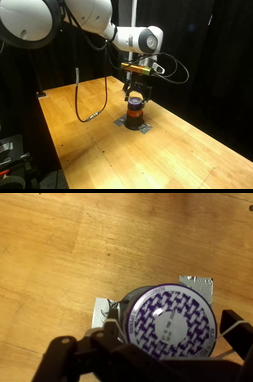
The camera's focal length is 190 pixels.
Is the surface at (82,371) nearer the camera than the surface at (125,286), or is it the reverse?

the surface at (82,371)

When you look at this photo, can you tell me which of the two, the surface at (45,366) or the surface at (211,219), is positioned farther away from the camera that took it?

the surface at (211,219)

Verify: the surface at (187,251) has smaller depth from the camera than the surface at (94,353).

no

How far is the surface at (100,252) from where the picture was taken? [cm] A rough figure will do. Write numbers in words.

twenty-eight centimetres

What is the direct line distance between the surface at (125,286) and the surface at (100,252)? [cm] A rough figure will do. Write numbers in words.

six centimetres

